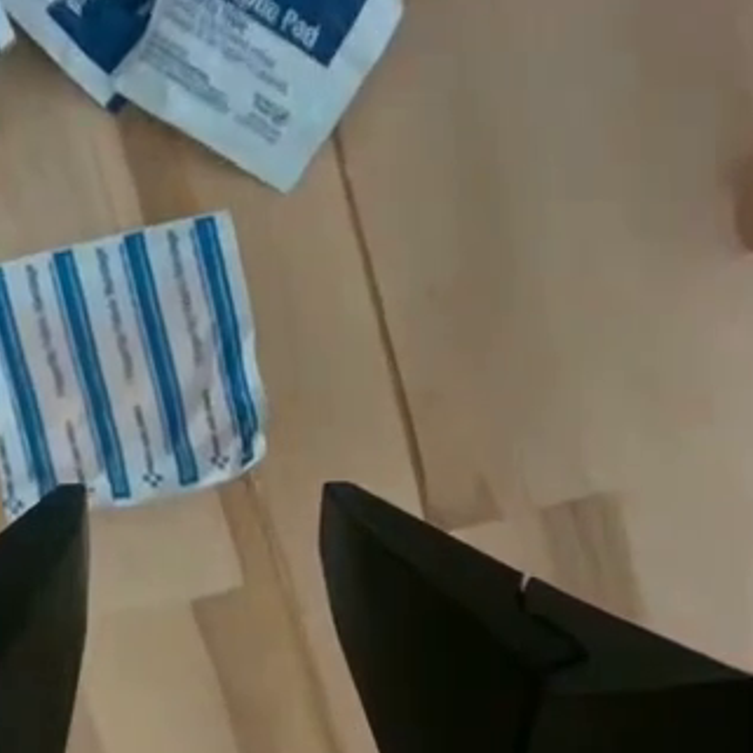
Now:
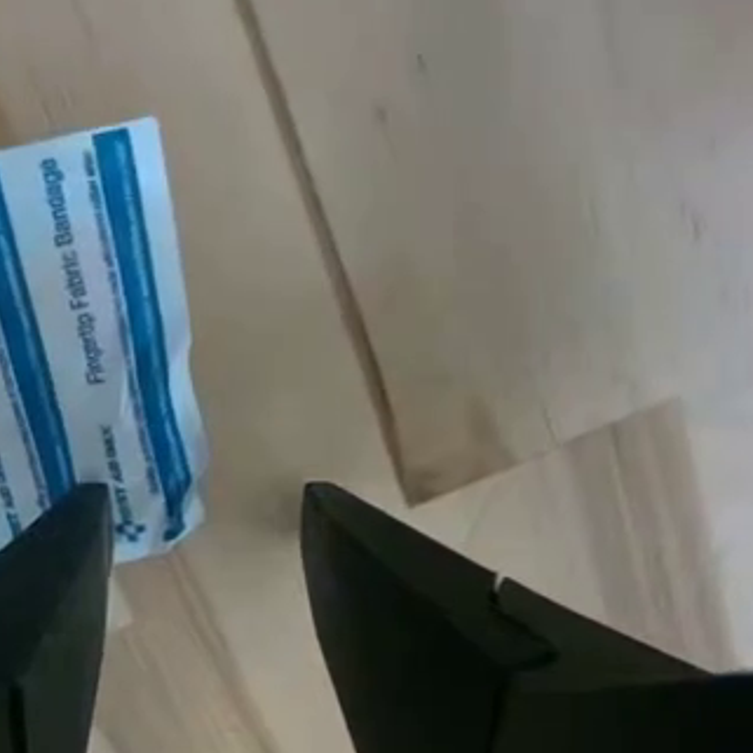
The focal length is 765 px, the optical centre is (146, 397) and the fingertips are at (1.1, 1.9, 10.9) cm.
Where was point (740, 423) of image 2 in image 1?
[658, 515]
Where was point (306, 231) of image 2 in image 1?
[380, 353]
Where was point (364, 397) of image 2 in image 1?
[406, 459]
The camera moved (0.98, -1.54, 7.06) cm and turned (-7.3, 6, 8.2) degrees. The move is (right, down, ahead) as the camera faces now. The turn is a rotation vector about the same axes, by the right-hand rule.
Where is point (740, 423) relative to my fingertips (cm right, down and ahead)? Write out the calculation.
Same point in image 1: (658, 515)
Lens distortion: small
With the camera's turn undone = (658, 515) rotated by (7.3, -6, -8.2) degrees = (551, 349)
Disparity in x = 551 - 740 = -189 px
Pixels from centre = 551 - 146 = 405 px
Depth = (focal length × move right - pixels from centre × move ahead) / disparity = (765 × 0.98 - 405 × 7.06) / (-189) = (749.7 - 2859.3) / (-189) = -2109.6 / (-189) = 11.2 cm
Right of the camera = (x - centre x) × depth / focal length = (740 - 146) × 11.2 / 765 = 8.7 cm
Down from the camera = (y - centre y) × depth / focal length = (423 - 397) × 11.2 / 765 = 0.4 cm
Offset = (right, down, depth) - fingertips = (8.7, 0.4, 11.2) - (1.1, 1.9, 10.9) = (7.6, -1.5, 0.3) cm
Between the fingers? no
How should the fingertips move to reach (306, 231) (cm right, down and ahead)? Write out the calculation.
Same point in image 1: (380, 353)
Lens distortion: small
With the camera's turn undone = (380, 353) rotated by (7.3, -6, -8.2) degrees = (283, 229)
Disparity in x = 283 - 306 = -23 px
Pixels from centre = 283 - 146 = 137 px
Depth = (focal length × move right - pixels from centre × move ahead) / disparity = (765 × 0.98 - 137 × 7.06) / (-23) = (749.7 - 967.22) / (-23) = -217.52 / (-23) = 9.5 cm
Right of the camera = (x - centre x) × depth / focal length = (306 - 146) × 9.5 / 765 = 2.0 cm
Down from the camera = (y - centre y) × depth / focal length = (231 - 397) × 9.5 / 765 = -2.1 cm
Offset = (right, down, depth) - fingertips = (2.0, -2.1, 9.5) - (1.1, 1.9, 10.9) = (0.9, -4.0, -1.4) cm
Between the fingers? no
